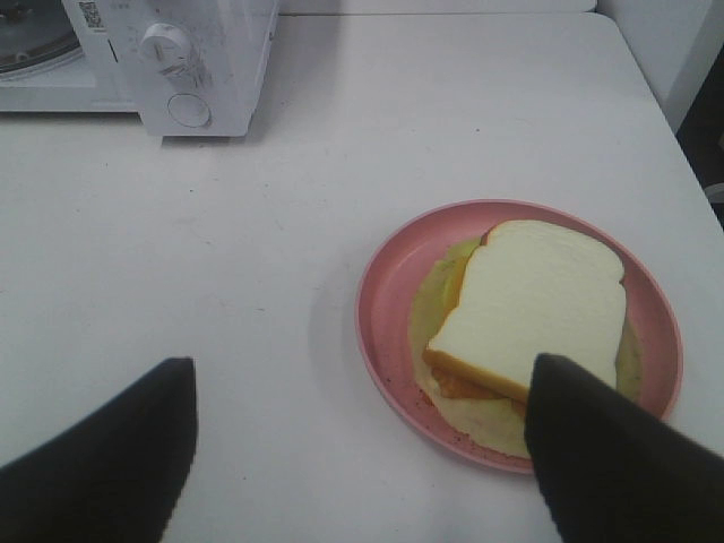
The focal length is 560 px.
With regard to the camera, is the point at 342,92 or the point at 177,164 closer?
the point at 177,164

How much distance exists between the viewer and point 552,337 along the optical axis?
344 millimetres

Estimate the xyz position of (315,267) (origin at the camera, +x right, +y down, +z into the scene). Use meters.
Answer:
(-0.037, 0.015, 0.446)

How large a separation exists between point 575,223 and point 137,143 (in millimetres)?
401

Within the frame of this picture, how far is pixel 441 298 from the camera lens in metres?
0.397

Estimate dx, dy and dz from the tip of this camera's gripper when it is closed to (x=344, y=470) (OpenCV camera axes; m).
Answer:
(-0.011, 0.104, 0.226)

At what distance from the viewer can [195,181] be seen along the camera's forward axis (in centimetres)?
50.9

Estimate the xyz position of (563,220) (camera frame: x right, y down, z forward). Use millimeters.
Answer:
(148, -21, 415)

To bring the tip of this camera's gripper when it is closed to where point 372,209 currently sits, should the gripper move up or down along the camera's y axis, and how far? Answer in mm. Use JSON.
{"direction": "up", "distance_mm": 65}

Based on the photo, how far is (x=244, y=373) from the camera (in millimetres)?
389

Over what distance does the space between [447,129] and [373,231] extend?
0.150 meters

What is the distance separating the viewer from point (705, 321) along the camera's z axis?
40.9 cm

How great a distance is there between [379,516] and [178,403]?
26.0 cm

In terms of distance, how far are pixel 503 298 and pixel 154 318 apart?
0.251m

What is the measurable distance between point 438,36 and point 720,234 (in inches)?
14.39

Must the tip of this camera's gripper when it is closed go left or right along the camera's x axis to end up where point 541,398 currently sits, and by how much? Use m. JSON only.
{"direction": "right", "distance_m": 0.035}

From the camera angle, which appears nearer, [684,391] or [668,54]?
[684,391]

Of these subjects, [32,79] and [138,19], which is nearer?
[138,19]

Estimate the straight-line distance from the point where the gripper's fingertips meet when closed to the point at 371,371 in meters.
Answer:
0.239

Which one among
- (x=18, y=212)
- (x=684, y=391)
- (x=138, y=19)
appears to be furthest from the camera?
(x=18, y=212)

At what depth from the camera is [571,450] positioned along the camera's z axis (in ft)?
0.329

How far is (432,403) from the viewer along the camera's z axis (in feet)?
1.187

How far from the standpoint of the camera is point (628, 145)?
533mm

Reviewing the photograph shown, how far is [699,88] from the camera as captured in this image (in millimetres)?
544

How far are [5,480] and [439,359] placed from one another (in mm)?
288

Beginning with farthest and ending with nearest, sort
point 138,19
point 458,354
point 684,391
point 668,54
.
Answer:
point 668,54, point 138,19, point 684,391, point 458,354

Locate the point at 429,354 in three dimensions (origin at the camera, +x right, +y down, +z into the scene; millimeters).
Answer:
(42, 65, 347)
